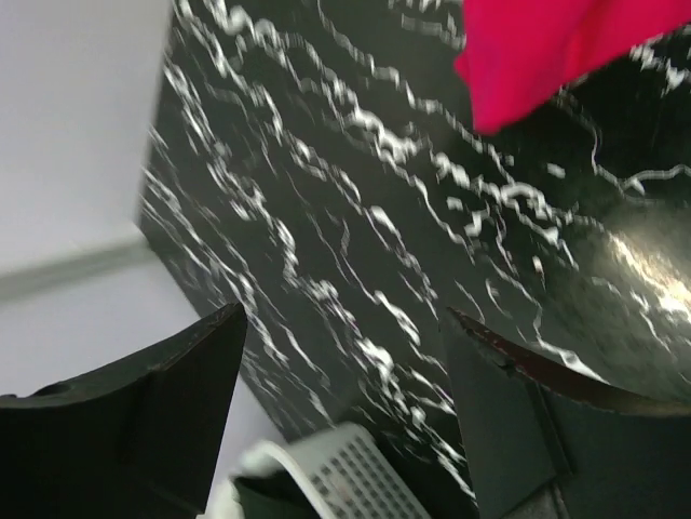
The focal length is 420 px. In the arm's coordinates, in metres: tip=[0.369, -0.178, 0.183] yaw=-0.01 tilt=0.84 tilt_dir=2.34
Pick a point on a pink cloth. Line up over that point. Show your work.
Pink cloth: pixel (529, 48)
Where the gripper would land: (504, 233)
Gap right in the image ~ 0.015 m
Gap up in the image ~ 0.104 m
Image right, in the arm's axes = (cos(yaw), sin(yaw)) = (cos(-0.01), sin(-0.01)) = (1.000, -0.010)
Image up, in the arm's axes = (-sin(yaw), cos(yaw)) = (0.010, 1.000)
Move = gap right * image right + gap up * image up = 0.015 * (1.000, -0.010) + 0.104 * (0.010, 1.000) = (0.016, 0.104) m
Goal = tip + move = (0.369, -0.178) + (0.016, 0.104) = (0.385, -0.074) m
Distance to move = sqrt(0.016**2 + 0.104**2) = 0.105 m
Lined up before moving (within 0.02 m)? 0.105 >= 0.02, so no
